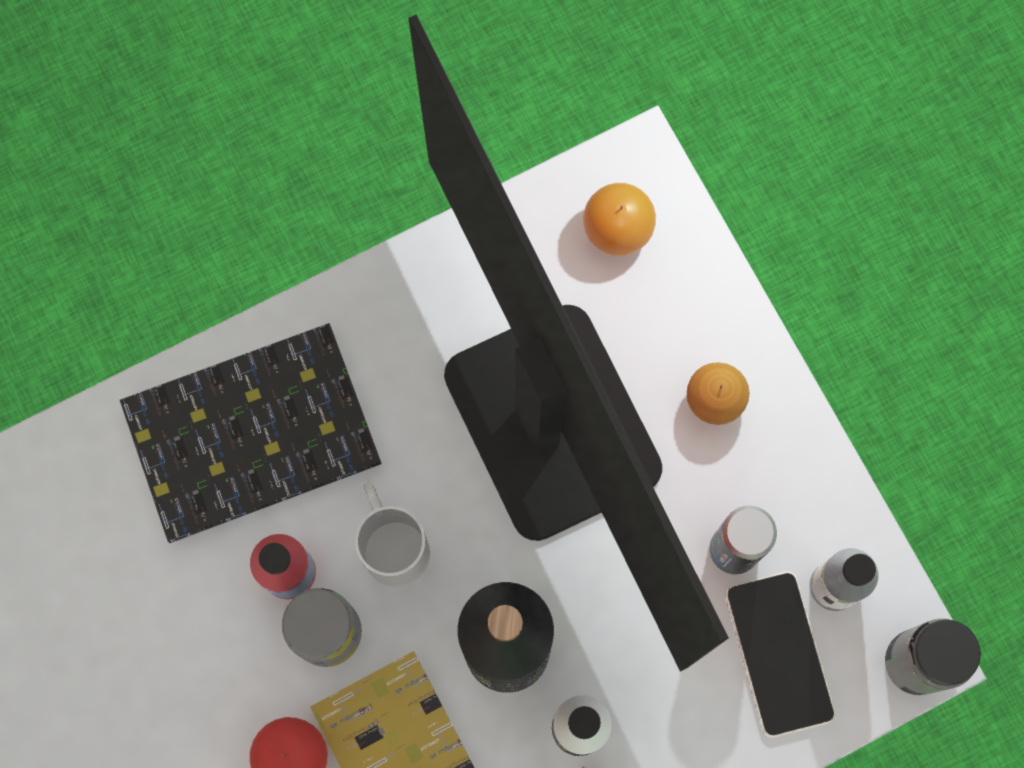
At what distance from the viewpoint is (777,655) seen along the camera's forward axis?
1855mm

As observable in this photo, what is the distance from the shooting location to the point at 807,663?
185.3 centimetres

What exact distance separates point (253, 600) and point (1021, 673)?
3.788 feet

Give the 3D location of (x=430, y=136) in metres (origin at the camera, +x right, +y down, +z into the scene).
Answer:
(-0.081, -0.245, 1.782)

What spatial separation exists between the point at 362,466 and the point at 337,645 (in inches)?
8.44

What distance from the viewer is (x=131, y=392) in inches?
75.85

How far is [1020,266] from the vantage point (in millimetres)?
2608

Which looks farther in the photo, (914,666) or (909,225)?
(909,225)

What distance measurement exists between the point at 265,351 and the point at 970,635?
0.78 metres

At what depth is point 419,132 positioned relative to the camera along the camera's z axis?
8.714ft

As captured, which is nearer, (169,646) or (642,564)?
(642,564)

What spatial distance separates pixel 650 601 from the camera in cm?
175.6

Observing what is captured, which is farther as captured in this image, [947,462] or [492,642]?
[947,462]

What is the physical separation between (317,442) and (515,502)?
218 millimetres

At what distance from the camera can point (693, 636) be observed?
61.66 inches

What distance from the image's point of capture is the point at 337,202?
2.63 m

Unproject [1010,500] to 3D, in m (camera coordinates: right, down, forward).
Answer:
(0.700, 0.164, 2.533)
